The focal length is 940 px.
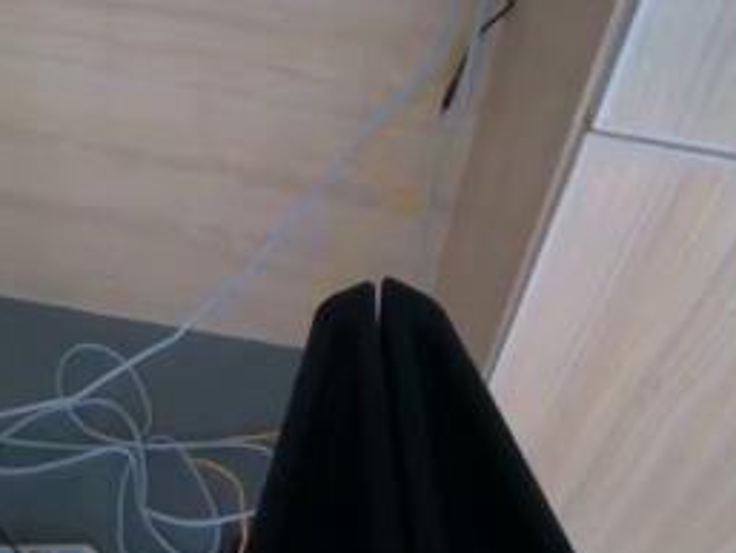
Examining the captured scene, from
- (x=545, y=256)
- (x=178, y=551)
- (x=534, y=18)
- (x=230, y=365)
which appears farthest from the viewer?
(x=230, y=365)

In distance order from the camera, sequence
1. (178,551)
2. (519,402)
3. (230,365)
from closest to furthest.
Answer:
(519,402), (178,551), (230,365)

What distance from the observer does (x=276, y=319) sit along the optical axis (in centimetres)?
131.1

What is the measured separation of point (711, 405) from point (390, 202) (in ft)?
1.93

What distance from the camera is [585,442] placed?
64.5 cm

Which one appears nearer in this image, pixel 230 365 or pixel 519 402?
pixel 519 402

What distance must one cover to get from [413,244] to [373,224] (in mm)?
56

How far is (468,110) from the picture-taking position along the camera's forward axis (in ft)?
3.35

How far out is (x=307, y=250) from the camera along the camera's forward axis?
120.7 cm

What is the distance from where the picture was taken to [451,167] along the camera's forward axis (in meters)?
1.08

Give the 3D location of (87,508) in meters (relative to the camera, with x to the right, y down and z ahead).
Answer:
(-0.341, 0.288, 1.141)

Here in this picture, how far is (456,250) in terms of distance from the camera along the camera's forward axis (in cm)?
98.3

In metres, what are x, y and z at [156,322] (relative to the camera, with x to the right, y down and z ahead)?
(-0.295, 0.068, 1.340)

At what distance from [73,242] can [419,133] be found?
19.53 inches

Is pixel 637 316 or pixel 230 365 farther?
pixel 230 365

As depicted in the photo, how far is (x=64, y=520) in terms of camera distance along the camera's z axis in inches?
44.44

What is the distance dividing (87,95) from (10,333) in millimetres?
401

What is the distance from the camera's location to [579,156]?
1.590 ft

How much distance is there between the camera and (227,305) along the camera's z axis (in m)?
1.30

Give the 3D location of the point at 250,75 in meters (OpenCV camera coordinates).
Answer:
(-0.122, -0.211, 1.032)

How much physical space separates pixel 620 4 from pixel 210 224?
81.5 centimetres

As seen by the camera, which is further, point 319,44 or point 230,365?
point 230,365

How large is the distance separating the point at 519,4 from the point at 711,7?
403 mm
